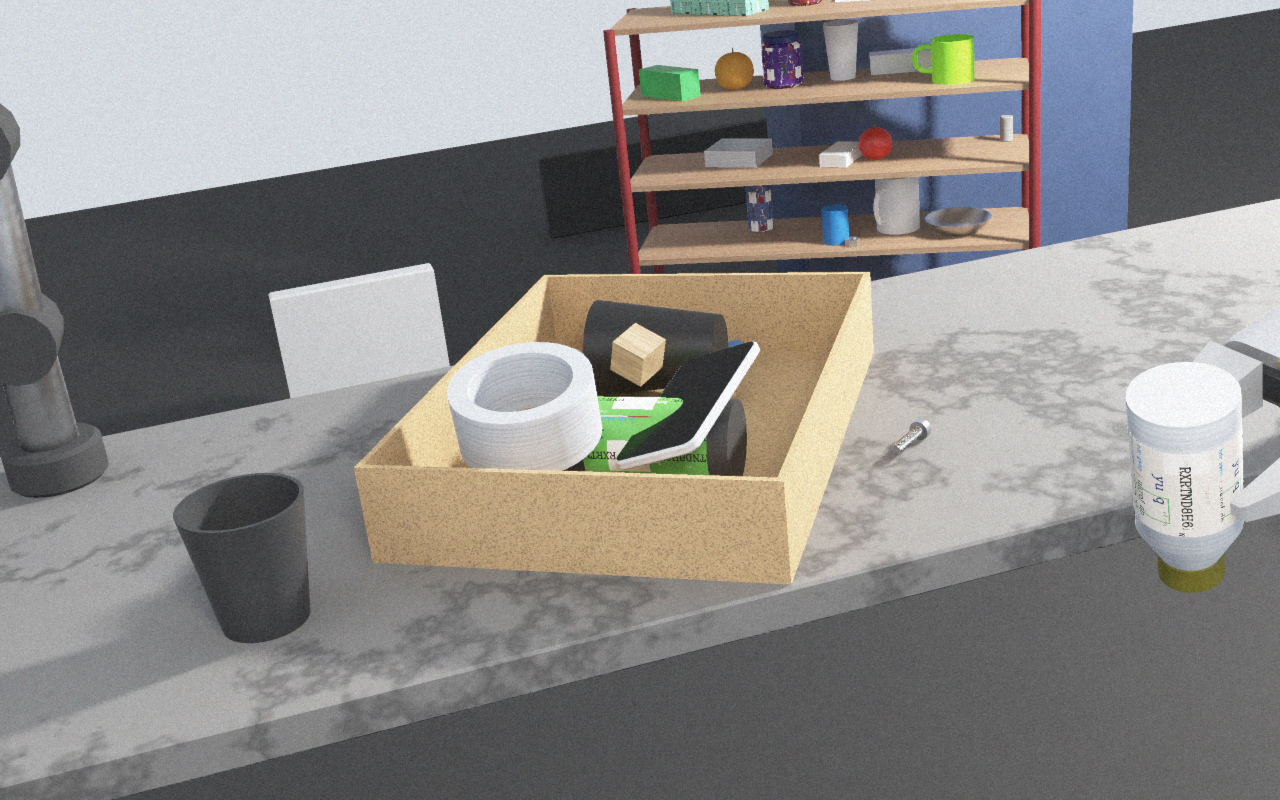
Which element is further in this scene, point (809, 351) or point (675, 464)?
point (809, 351)

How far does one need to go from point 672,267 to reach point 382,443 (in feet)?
9.553

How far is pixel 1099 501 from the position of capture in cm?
101.9

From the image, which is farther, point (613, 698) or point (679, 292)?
point (613, 698)

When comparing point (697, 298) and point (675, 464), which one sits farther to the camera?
point (697, 298)

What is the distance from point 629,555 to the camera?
98.5cm

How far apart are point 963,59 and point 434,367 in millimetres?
1206

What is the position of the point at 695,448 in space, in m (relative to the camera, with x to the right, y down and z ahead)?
(0.038, 0.033, 1.014)

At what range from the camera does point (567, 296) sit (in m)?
1.364

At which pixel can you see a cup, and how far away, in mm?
(250, 558), 929 mm

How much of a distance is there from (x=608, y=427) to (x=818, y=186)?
2.137 meters

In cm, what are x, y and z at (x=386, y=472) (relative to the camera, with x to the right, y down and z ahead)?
(-17.3, 5.0, 101.2)

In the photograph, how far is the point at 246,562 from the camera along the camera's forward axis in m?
0.930

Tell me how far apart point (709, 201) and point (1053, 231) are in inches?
50.76

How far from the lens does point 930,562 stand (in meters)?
0.981

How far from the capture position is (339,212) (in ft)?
15.765

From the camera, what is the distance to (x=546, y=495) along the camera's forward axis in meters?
0.984

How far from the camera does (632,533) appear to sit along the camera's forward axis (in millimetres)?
978
